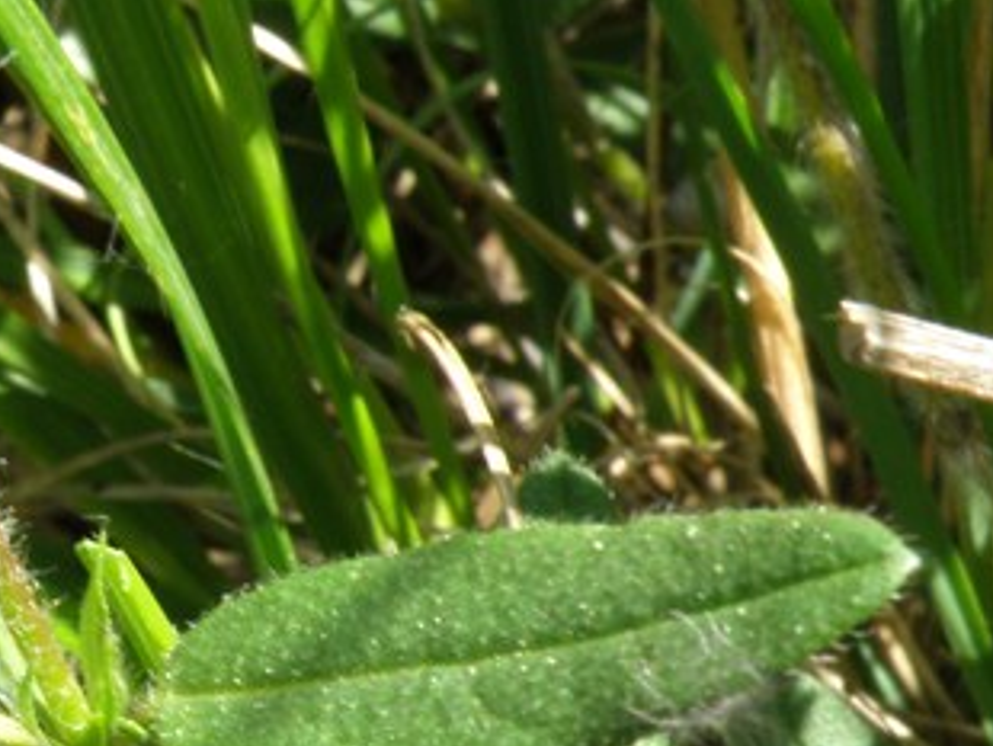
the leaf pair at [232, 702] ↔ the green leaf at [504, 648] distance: 1.2 cm.
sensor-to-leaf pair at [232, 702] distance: 15.4 cm.
